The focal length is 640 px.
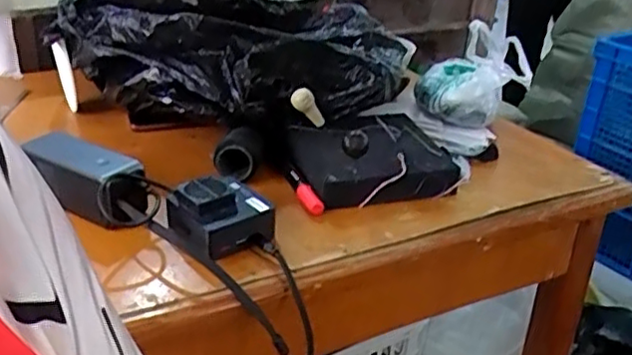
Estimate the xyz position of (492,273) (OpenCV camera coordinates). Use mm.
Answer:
(183, 100, 668)

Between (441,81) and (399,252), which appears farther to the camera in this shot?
(441,81)

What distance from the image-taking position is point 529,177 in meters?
0.710

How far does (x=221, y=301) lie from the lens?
514mm

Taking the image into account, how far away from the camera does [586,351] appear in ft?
3.451

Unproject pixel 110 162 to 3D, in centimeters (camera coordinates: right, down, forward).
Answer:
(-19.1, -1.4, 59.9)

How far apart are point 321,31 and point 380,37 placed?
0.122 m

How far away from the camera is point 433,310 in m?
0.670

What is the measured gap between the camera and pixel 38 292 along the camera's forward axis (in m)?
0.219

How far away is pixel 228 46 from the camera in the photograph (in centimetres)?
72.1

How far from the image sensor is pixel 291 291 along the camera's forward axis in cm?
53.7

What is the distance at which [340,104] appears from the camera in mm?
728

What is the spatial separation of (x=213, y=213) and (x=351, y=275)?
5.29 inches

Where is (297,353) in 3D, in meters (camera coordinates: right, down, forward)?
(-0.015, 0.144, 0.527)

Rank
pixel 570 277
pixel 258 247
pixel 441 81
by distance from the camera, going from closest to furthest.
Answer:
pixel 258 247
pixel 570 277
pixel 441 81

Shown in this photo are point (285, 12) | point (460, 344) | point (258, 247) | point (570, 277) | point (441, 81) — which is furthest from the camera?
point (460, 344)

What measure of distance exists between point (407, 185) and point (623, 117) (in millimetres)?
1057

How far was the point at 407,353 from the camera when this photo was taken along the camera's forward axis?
3.233ft

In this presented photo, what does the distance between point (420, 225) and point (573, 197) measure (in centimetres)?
19.0

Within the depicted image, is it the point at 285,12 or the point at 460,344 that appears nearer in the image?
the point at 285,12

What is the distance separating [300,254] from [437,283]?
0.148 m

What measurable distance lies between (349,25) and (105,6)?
37.6 cm

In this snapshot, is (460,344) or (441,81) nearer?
(441,81)
